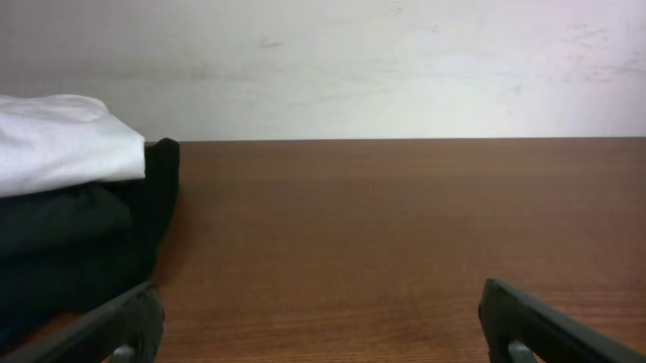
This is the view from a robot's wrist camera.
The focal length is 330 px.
**Question:** What side-to-side motion aligns the claw with the white garment @ column 71, row 146? In inches, please.
**Answer:** 8.5 in left

**Question:** Sideways distance, fingertips to the fabric @ column 52, row 218? In inches, please.
**Answer:** 8.2 in left

**Question:** How far forward along the gripper's axis does the fabric @ column 52, row 218 sit relative to the gripper's fingertips? In inches, please.
**Answer:** around 5.5 in

**Question:** Determine the axial distance between the fingertips and the white garment @ column 71, row 146. In inches, please.
**Answer:** around 7.5 in

**Question:** Which way, and how far, should the hand shift sideways to be centered on the cloth @ column 66, row 278? In inches, please.
**Answer:** 8.1 in left

